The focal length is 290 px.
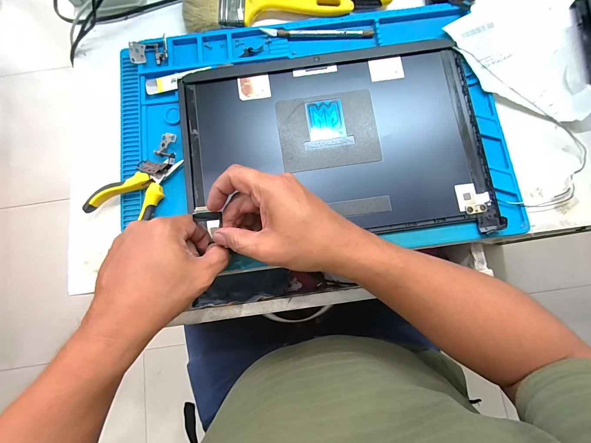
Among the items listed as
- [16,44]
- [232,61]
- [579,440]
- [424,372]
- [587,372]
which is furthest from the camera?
[16,44]

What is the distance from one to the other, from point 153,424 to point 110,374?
3.390ft

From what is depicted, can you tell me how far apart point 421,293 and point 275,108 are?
274 mm

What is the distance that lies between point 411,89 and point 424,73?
2.9cm

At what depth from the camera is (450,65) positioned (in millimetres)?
374

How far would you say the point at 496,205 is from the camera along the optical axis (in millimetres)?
336

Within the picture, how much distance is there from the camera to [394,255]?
0.262 meters

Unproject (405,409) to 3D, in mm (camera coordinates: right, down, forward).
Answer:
(95, 163, 248)

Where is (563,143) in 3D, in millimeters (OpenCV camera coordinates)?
(340, -99, 363)

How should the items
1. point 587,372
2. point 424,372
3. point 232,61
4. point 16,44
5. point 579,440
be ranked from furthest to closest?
point 16,44 > point 232,61 > point 424,372 > point 587,372 > point 579,440

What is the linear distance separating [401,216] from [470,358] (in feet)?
0.516

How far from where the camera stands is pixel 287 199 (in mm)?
247

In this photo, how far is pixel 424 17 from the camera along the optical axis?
1.291ft

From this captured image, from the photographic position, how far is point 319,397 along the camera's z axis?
0.895 feet

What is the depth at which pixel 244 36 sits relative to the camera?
0.396m

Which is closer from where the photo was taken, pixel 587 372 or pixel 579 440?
pixel 579 440

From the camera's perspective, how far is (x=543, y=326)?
258 millimetres

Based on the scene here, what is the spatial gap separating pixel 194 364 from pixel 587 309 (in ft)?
4.471

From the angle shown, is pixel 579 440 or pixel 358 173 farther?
pixel 358 173

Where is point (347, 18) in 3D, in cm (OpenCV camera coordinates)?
(7.2, -28.1, 39.4)

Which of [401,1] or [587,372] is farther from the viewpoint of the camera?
[401,1]

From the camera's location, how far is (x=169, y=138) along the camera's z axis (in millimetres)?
359

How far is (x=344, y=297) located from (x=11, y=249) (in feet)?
4.591
